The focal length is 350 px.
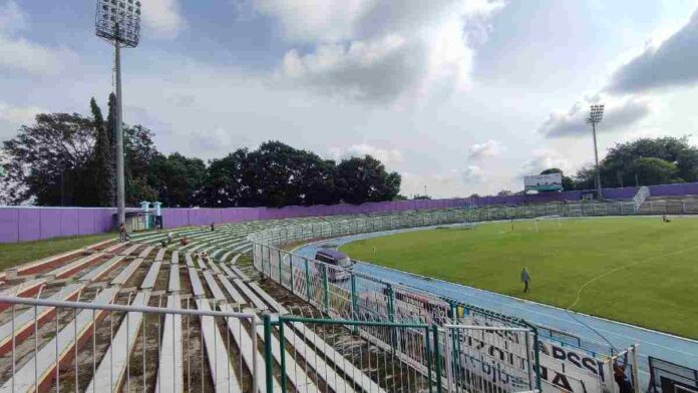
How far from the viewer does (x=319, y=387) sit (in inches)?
190

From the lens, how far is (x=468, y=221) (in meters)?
54.8

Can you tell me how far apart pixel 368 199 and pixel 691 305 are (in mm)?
47416

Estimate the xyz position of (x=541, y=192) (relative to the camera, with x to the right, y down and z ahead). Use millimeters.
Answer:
(37166, -679, 68062)

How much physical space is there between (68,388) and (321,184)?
51.4m

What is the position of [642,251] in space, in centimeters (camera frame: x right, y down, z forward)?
(1875, 349, 2248)

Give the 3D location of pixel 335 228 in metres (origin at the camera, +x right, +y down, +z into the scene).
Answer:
(-1.61, 3.75, 41.78)

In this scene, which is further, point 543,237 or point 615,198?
point 615,198

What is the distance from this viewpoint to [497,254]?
24.9 m

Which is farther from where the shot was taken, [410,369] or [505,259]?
[505,259]

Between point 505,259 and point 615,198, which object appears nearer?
point 505,259

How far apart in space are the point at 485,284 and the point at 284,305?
41.6ft

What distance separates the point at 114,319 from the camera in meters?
6.28

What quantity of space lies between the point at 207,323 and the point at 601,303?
15389mm

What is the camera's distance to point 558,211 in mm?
54812

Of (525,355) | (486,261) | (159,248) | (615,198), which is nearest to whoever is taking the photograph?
(525,355)

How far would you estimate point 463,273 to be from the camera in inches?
817

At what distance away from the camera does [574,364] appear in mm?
7320

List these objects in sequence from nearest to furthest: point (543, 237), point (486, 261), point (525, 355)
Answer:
point (525, 355) → point (486, 261) → point (543, 237)

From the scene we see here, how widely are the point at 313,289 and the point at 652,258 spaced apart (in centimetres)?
2183

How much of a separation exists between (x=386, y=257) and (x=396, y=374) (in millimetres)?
21879

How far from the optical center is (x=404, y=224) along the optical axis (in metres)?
50.3

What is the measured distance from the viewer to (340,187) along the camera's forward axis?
187ft
